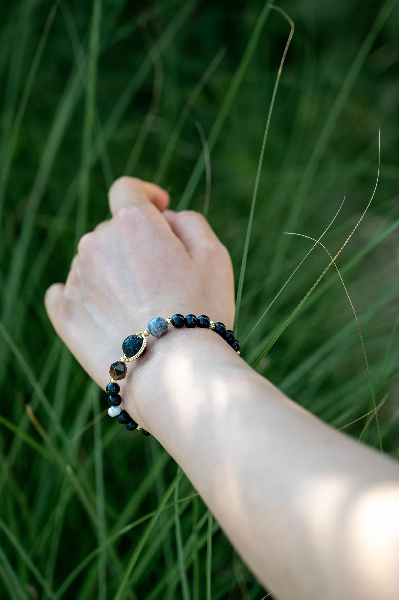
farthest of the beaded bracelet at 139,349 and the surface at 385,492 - the beaded bracelet at 139,349
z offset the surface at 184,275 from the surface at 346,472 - 4.2 in
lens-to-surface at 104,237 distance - 12.1 in
